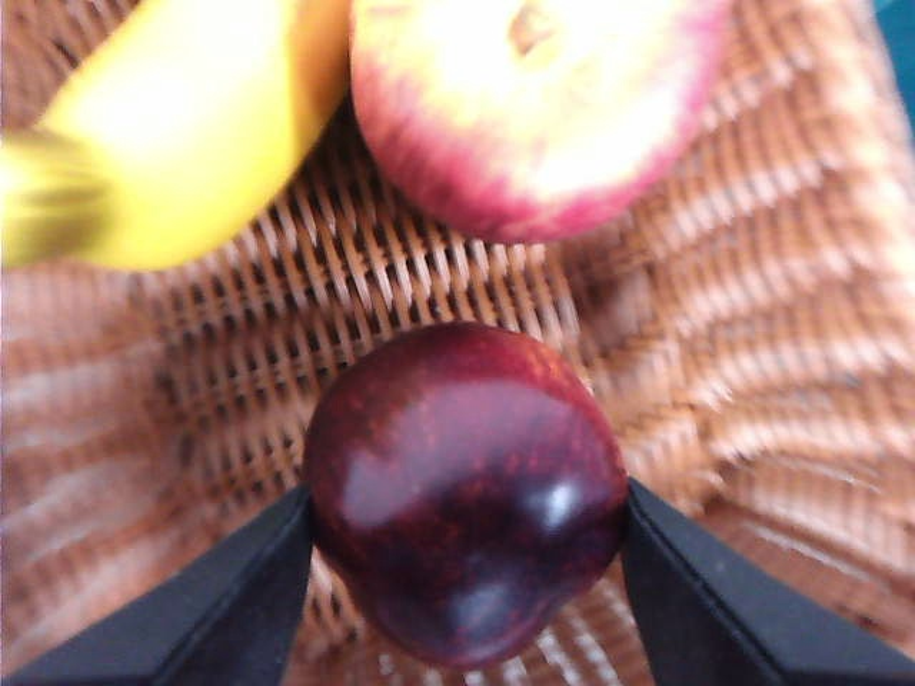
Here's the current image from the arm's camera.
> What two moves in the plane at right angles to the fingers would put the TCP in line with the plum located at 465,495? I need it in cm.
0.1 cm to the left, 1.3 cm up
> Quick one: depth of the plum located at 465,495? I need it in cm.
About 10.2 cm
